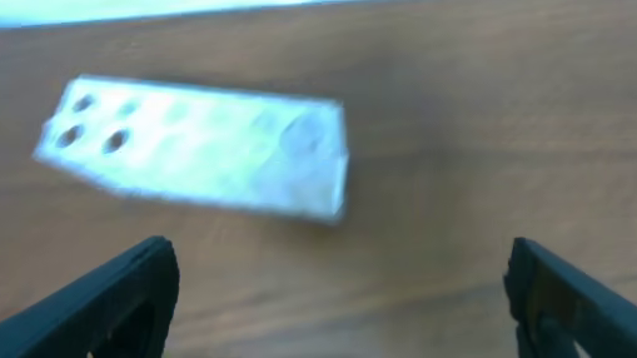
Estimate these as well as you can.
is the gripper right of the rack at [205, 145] yes
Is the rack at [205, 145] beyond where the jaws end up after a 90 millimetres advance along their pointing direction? yes
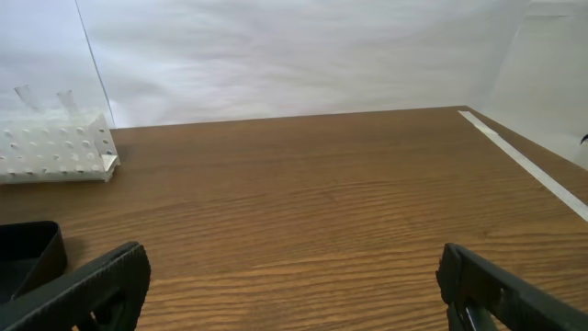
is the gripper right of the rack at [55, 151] yes
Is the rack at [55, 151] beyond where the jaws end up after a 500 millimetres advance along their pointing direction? no
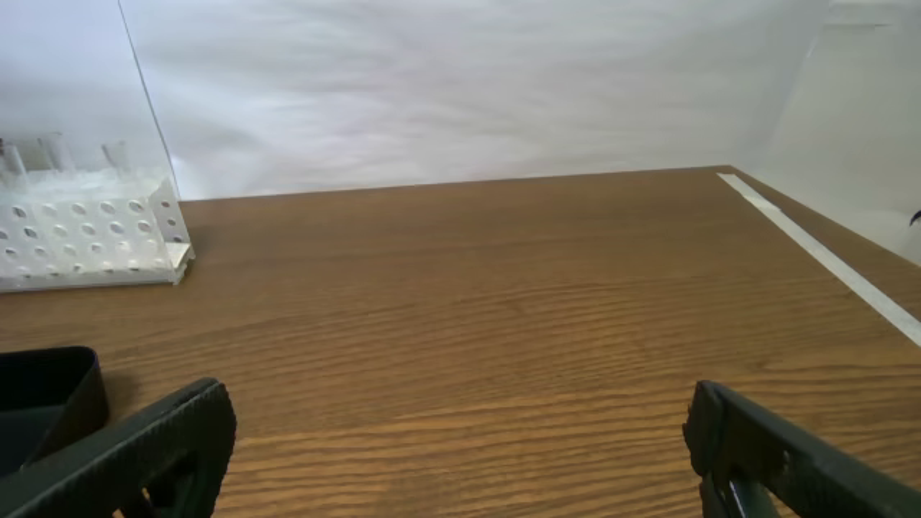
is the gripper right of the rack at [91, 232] yes
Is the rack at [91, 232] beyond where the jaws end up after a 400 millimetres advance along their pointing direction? no
